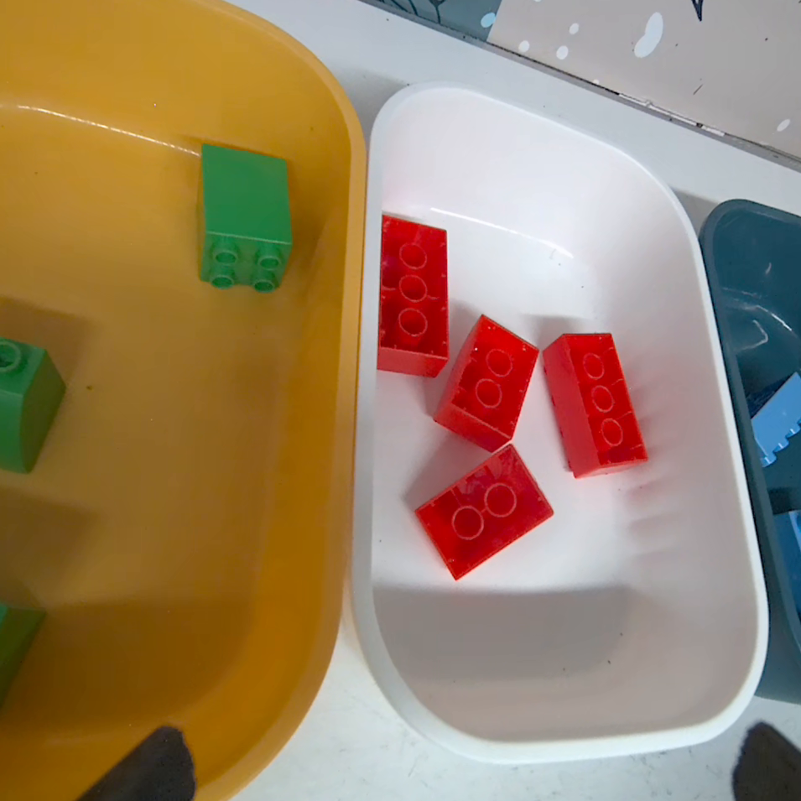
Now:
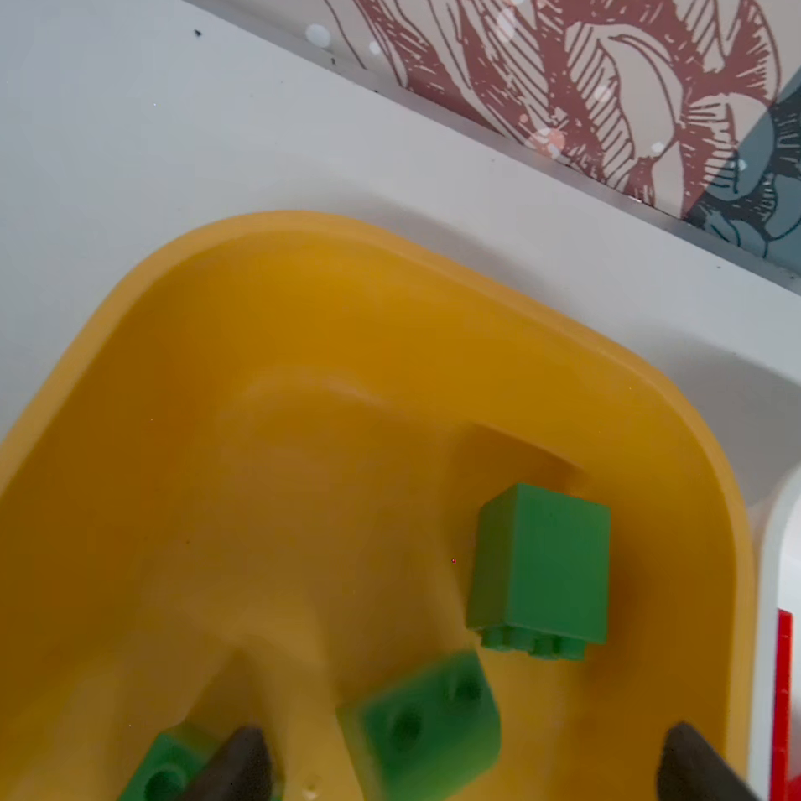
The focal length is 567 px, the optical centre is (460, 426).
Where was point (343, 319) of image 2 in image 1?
[13, 25]
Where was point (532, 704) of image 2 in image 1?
[264, 323]
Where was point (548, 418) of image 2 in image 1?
[222, 100]
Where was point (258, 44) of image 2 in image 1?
out of view
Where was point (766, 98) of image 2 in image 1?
out of view
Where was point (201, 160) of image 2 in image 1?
out of view
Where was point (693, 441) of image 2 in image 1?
[313, 74]
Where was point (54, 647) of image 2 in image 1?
out of view
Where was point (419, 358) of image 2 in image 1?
[97, 61]
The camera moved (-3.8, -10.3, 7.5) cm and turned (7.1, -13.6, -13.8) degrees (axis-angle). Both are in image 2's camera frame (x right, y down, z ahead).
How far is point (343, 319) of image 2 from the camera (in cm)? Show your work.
Same point in image 1: (13, 25)
Lens distortion: small, but non-square pixels can throw off triangulation
Depth ≈ 16.6 cm
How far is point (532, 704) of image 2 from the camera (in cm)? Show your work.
Same point in image 1: (264, 323)
Lens distortion: small, but non-square pixels can throw off triangulation
Depth ≈ 17.6 cm
